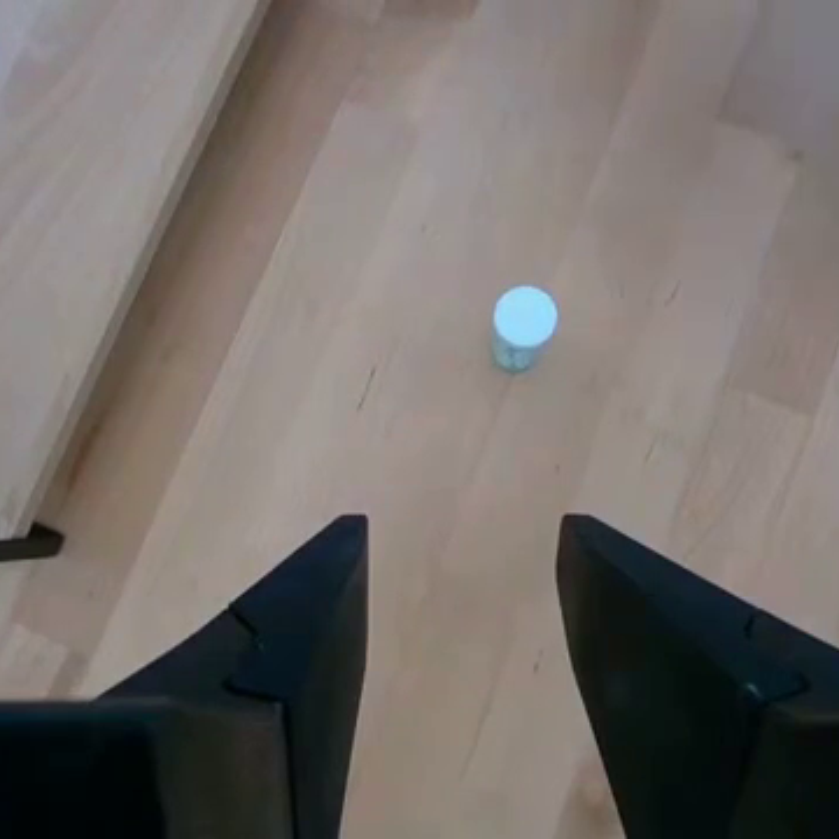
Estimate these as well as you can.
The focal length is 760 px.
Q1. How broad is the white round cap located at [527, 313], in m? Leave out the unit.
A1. 0.026

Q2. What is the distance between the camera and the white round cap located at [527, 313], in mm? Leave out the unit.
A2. 322

